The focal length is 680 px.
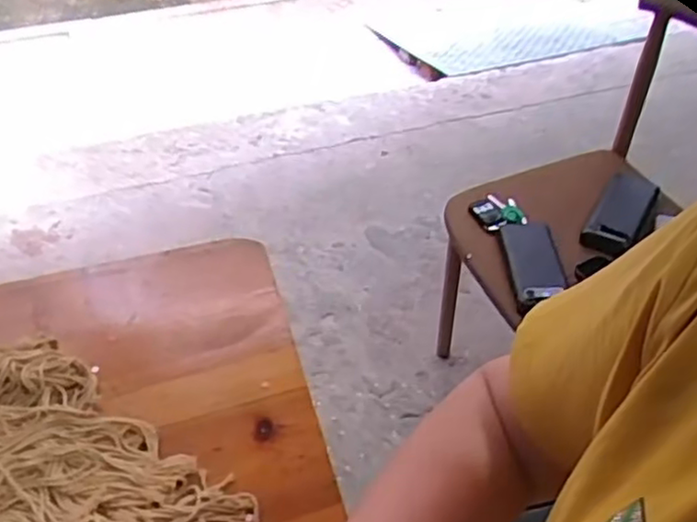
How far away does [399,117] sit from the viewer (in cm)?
185.1

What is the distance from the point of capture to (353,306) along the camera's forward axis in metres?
1.416

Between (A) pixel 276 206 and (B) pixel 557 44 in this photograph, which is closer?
(A) pixel 276 206

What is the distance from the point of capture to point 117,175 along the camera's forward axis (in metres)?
1.692

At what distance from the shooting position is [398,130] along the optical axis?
1.823m

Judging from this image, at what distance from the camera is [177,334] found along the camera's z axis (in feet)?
1.665

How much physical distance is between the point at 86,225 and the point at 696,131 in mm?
1495

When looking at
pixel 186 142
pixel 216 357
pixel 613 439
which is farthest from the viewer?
pixel 186 142

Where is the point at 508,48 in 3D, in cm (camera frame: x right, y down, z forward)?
(51.9, -68.9, 219.7)

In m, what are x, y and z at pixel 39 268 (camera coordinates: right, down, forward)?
(-0.684, 0.017, 1.502)

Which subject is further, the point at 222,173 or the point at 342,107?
the point at 342,107

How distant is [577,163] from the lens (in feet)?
3.599

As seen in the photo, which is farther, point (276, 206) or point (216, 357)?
point (276, 206)

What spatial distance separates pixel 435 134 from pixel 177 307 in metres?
1.408

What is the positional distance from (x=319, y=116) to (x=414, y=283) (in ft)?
2.062

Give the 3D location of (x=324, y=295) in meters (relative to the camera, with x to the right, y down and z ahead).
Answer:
(-0.051, 0.073, 1.429)

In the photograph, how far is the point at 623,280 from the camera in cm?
32.4

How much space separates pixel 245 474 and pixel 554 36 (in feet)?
7.085

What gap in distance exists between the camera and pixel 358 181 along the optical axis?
170.7 cm

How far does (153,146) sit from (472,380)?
1.494 meters

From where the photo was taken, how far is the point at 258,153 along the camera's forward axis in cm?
174.7

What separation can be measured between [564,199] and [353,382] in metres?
0.511

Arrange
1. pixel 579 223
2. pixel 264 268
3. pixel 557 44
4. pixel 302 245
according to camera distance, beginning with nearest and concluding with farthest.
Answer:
pixel 264 268, pixel 579 223, pixel 302 245, pixel 557 44
